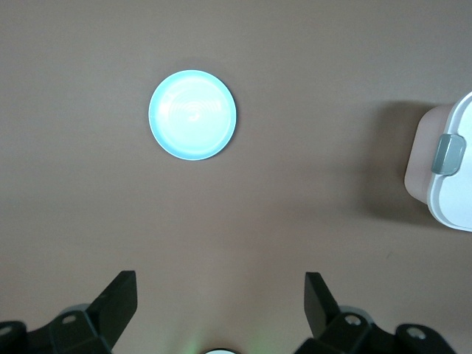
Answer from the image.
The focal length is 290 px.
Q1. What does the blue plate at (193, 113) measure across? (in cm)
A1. about 18cm

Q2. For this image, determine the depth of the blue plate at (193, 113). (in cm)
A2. about 60cm

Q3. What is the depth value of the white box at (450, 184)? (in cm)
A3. about 46cm

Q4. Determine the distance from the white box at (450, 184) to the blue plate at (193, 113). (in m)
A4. about 0.48m

